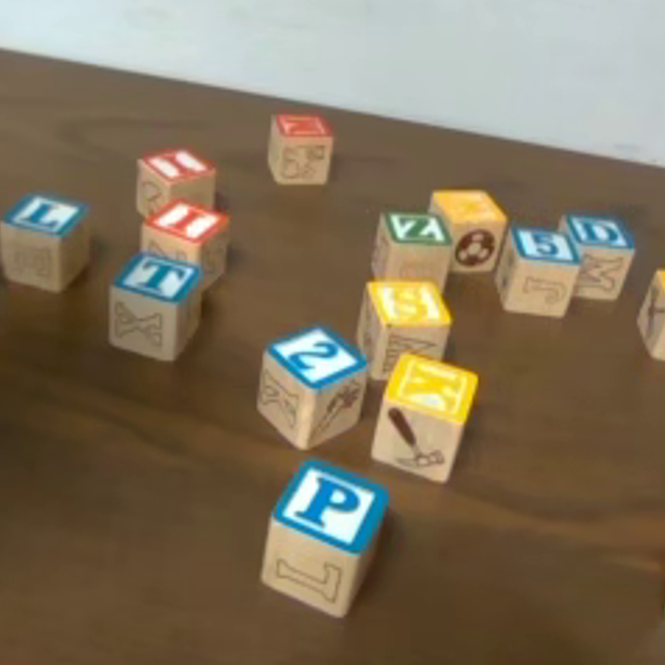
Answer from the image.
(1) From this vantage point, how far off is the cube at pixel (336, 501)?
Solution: 27.8 cm.
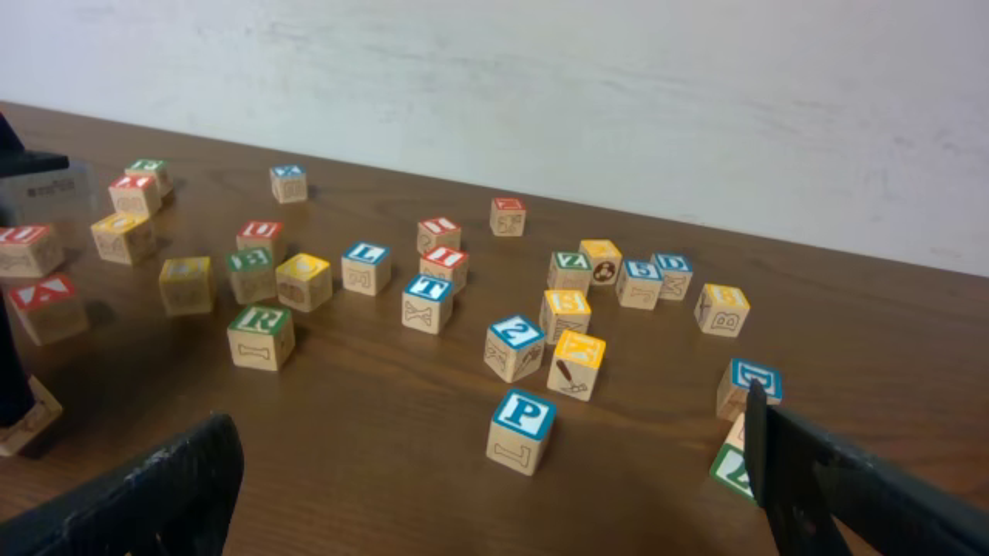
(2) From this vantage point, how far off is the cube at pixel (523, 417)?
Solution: 27.6 cm.
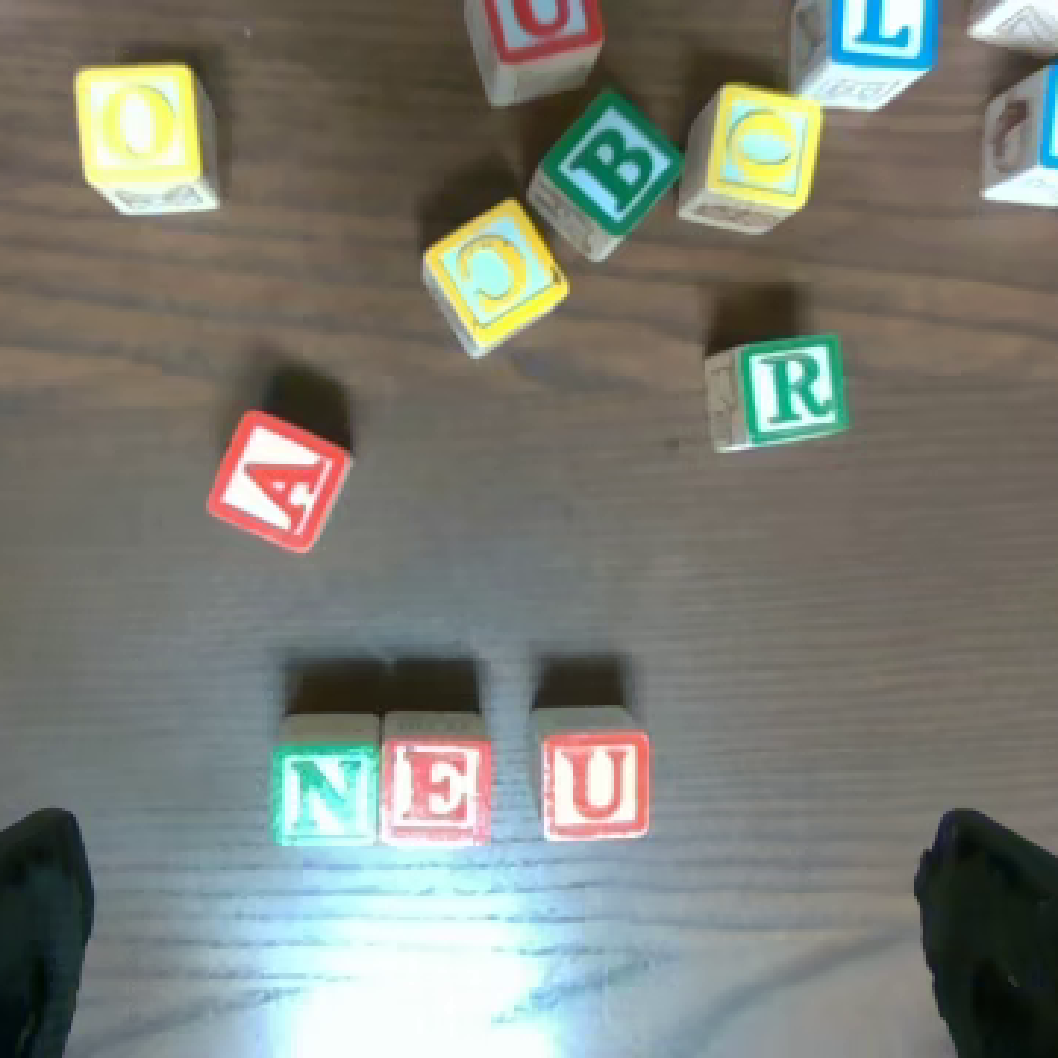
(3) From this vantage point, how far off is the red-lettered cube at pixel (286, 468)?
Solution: 25.4 cm.
